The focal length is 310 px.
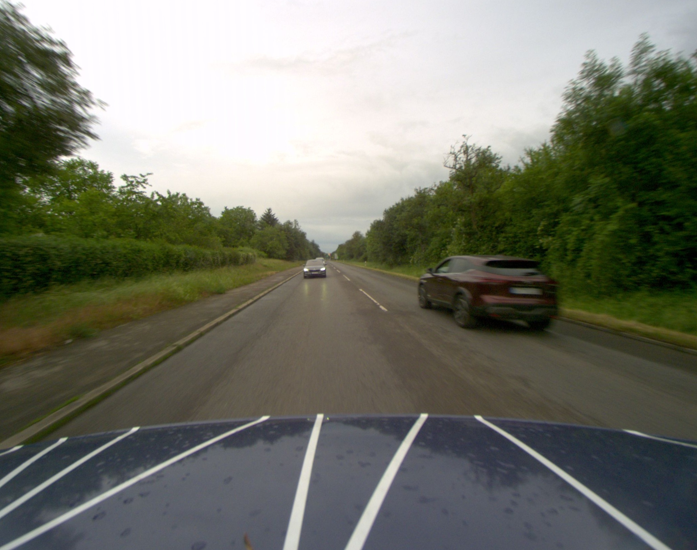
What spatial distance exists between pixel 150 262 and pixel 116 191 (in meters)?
12.2

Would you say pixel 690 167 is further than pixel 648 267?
No

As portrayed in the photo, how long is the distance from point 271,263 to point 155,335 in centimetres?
3714

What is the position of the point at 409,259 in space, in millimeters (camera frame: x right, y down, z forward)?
(6793, -1852, 36507)

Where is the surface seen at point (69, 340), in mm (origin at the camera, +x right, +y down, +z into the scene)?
(-5133, 1208, 5242)

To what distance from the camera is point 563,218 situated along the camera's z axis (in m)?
12.8

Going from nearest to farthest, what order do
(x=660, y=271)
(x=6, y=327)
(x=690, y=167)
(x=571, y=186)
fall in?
(x=6, y=327) → (x=690, y=167) → (x=660, y=271) → (x=571, y=186)

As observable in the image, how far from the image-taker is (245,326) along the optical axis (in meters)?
7.57

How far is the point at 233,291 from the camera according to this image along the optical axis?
1447cm

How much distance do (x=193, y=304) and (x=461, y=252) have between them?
1712 cm

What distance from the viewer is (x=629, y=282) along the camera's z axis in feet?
35.2

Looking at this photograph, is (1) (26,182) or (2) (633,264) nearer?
(1) (26,182)

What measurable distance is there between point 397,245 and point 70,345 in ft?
118

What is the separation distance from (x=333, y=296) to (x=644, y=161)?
11.2 metres

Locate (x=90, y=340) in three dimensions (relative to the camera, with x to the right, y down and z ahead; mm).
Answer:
(-5077, 1282, 5627)

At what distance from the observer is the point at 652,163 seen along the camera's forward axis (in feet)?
33.5

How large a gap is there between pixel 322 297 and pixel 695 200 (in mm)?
11575

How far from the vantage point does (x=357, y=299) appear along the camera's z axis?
1163 centimetres

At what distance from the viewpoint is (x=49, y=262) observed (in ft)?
26.7

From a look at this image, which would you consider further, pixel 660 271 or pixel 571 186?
pixel 571 186

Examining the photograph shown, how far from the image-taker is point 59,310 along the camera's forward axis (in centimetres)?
686

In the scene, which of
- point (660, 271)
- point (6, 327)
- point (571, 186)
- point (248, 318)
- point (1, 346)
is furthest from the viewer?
point (571, 186)

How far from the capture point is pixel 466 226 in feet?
70.2
